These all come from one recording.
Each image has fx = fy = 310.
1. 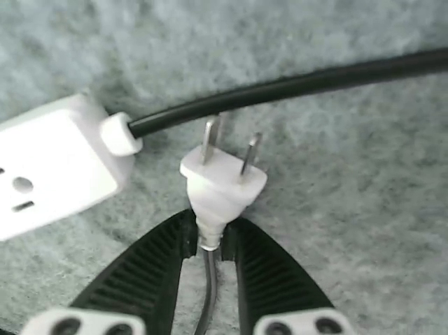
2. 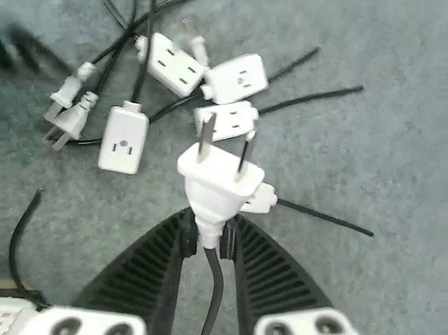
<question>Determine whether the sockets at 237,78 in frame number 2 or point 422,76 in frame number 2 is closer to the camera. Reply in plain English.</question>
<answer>The sockets at 237,78 in frame number 2 and point 422,76 in frame number 2 differ in depth, and the closer of them is the sockets at 237,78 in frame number 2.</answer>
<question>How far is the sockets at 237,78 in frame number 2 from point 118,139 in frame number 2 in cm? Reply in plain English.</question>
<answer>The direct distance between the sockets at 237,78 in frame number 2 and point 118,139 in frame number 2 works out to 11.3 cm.</answer>
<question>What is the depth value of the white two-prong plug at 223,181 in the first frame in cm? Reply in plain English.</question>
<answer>The image puts the white two-prong plug at 223,181 in the first frame at a depth of 9.2 cm.</answer>
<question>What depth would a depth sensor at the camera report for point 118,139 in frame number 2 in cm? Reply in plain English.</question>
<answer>Point 118,139 in frame number 2 lies at roughly 24.6 cm from the camera.</answer>
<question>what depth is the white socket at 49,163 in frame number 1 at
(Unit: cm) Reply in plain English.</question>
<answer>The depth at the white socket at 49,163 in frame number 1 is 8.7 cm.</answer>
